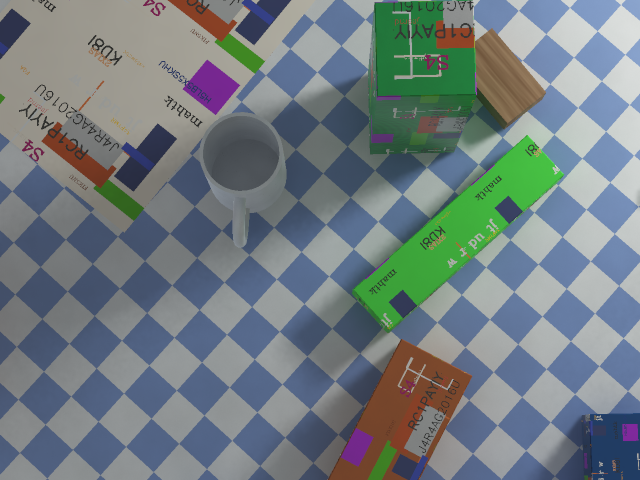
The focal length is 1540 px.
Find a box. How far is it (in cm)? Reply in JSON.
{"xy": [457, 234], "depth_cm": 129.0}
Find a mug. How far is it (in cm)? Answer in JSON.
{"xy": [243, 166], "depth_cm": 133.2}
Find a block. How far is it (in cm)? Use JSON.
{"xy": [503, 81], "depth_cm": 131.7}
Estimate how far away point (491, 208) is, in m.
1.293
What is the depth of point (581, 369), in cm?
130.9
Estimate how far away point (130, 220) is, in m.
1.330
